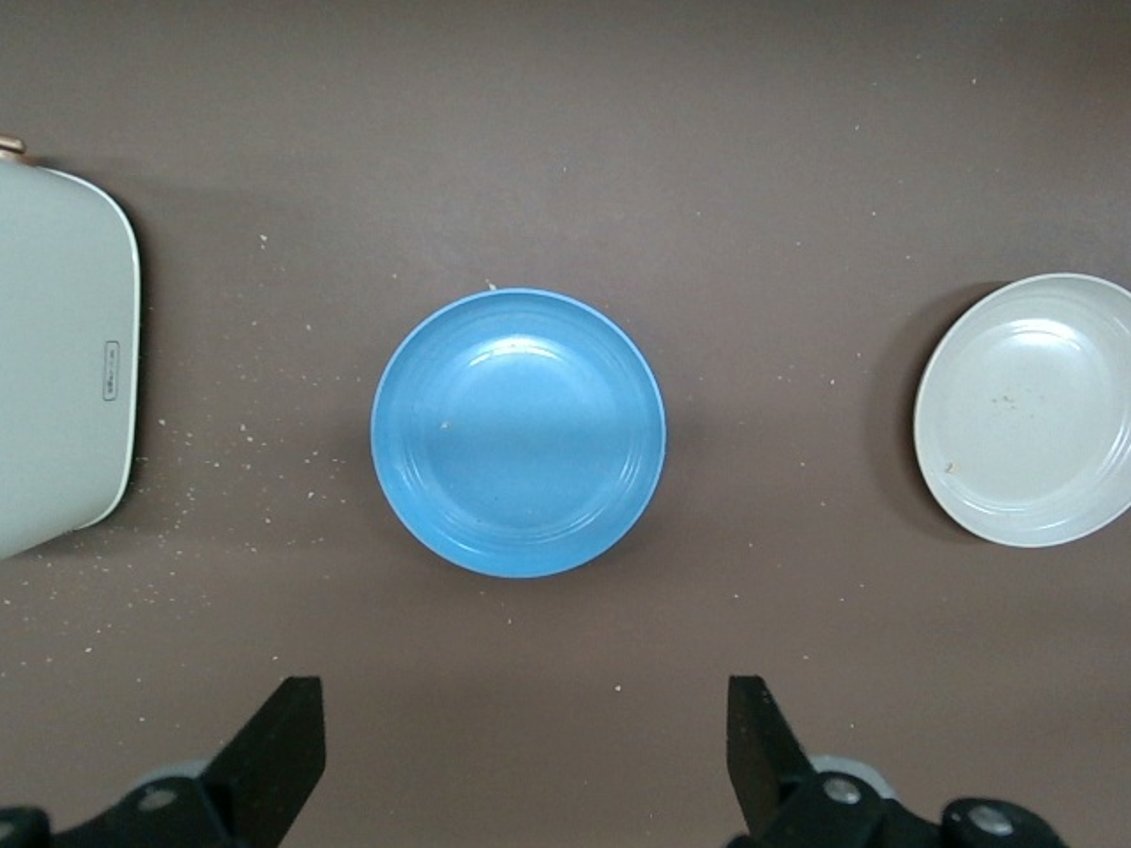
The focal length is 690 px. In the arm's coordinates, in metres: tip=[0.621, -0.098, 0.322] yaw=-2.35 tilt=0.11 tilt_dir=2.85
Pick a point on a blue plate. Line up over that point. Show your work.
Blue plate: pixel (518, 435)
Spot straight below the gripper: (533, 436)
Error right in the picture ~ -0.010 m
Error up in the picture ~ 0.001 m
Picture right, in the arm's axes = (cos(yaw), sin(yaw)) = (cos(-2.35), sin(-2.35)) = (-0.703, -0.711)
Picture up, in the arm's axes = (-sin(yaw), cos(yaw)) = (0.711, -0.703)
Move = error right * picture right + error up * picture up = -0.010 * (-0.703, -0.711) + 0.001 * (0.711, -0.703) = (0.008, 0.006) m
New position = tip + move = (0.621, -0.098) + (0.008, 0.006) = (0.629, -0.092) m
Length of the move = sqrt(0.008**2 + 0.006**2) = 0.010 m
Already lined up (within 0.02 m)? 0.010 < 0.02, so yes
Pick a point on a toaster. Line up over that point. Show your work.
Toaster: pixel (62, 364)
Spot straight below the gripper: (533, 436)
Error right in the picture ~ -0.257 m
Error up in the picture ~ 0.065 m
Picture right, in the arm's axes = (cos(yaw), sin(yaw)) = (cos(-2.35), sin(-2.35)) = (-0.703, -0.711)
Picture up, in the arm's axes = (-sin(yaw), cos(yaw)) = (0.711, -0.703)
Move = error right * picture right + error up * picture up = -0.257 * (-0.703, -0.711) + 0.065 * (0.711, -0.703) = (0.227, 0.137) m
New position = tip + move = (0.621, -0.098) + (0.227, 0.137) = (0.848, 0.039) m
Length of the move = sqrt(0.227**2 + 0.137**2) = 0.265 m
Already lined up (within 0.02 m)? 0.265 >= 0.02, so no
